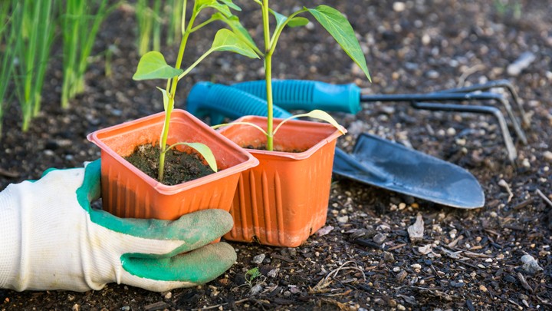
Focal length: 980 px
Operator: Quick one: depth of the hand cultivator seen at (376, 149)? Reply in plain English.
Robot: The camera is 89.1 centimetres from the hand cultivator seen at (376, 149).
Operator: Compute the depth of the garden trowel in camera coordinates. Reply in plain English.
Robot: That's 88.7 centimetres.
Operator: Depth reading at the green rubber palm grip seen at (307, 95)? Reply in plain English.
Robot: I'd estimate 84.2 centimetres.
Operator: Which of these is closer to the viewer: the metal cultivator tine seen at (470, 97) or the orange plastic pot seen at (152, 192)? Reply in plain English.
Robot: The orange plastic pot, it seems.
